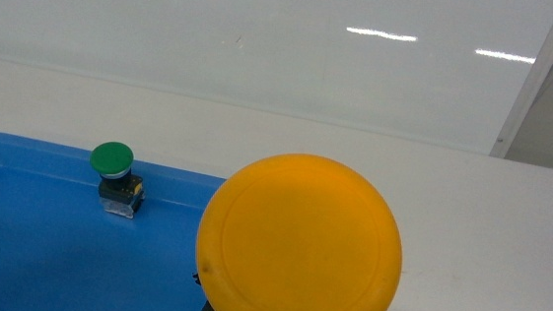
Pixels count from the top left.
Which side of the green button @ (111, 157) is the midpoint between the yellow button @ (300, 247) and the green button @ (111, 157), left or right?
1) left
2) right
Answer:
2
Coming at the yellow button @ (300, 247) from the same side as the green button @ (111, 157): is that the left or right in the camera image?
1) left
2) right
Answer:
1
